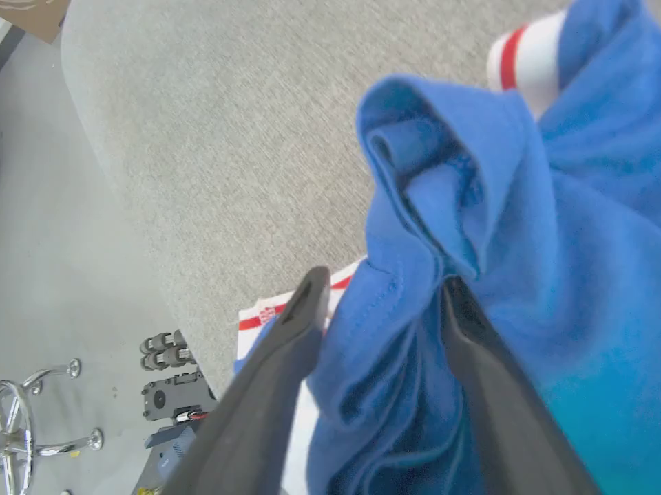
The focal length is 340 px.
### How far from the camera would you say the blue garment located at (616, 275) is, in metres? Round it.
0.08m

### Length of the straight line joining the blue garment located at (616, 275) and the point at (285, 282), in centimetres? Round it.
12cm

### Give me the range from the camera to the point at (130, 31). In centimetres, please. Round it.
25cm

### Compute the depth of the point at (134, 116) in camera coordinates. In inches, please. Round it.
9in

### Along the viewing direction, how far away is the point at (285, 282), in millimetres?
154mm

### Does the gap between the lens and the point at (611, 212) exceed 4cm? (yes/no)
yes

